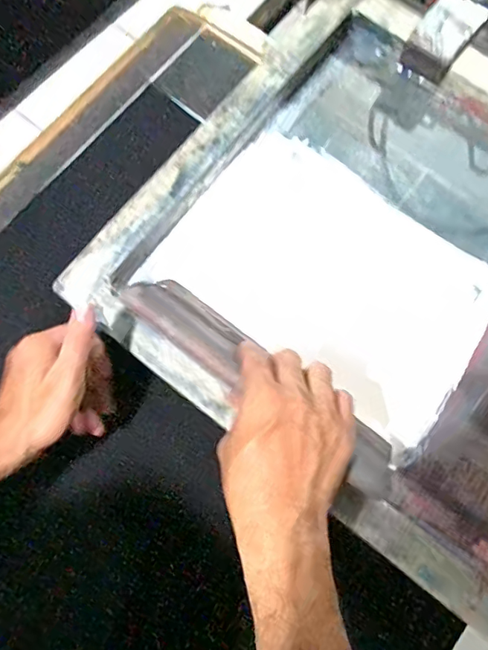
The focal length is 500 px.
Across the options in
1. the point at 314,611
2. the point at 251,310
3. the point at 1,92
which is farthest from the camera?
the point at 1,92

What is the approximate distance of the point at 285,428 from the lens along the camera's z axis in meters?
0.33

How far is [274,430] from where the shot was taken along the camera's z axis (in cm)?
32.3

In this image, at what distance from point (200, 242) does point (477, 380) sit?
0.30m

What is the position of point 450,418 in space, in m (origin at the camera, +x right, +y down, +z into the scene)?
(0.192, 0.087, 0.474)

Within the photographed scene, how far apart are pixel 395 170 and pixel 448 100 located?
9.9 centimetres

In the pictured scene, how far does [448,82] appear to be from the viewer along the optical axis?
1.803 feet

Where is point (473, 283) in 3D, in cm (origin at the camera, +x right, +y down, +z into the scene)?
(22.6, -4.0, 50.5)

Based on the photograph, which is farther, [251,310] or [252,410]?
[251,310]

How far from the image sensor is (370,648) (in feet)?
1.41

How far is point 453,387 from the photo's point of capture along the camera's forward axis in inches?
18.96

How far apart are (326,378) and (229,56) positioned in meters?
0.41

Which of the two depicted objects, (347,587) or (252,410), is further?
(347,587)

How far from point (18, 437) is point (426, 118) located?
0.51 meters

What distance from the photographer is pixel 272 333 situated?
0.54 metres

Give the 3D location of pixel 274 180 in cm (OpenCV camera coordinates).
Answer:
(3.2, -15.4, 54.2)

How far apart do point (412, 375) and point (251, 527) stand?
0.842ft

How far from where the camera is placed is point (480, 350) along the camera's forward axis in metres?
0.49

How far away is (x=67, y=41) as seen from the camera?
4.749 feet

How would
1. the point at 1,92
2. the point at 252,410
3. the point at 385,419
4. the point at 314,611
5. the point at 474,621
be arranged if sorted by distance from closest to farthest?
the point at 314,611 → the point at 252,410 → the point at 474,621 → the point at 385,419 → the point at 1,92

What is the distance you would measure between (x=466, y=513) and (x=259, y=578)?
246 millimetres

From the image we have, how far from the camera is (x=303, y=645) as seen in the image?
10.90 inches

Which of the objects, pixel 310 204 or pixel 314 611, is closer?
pixel 314 611
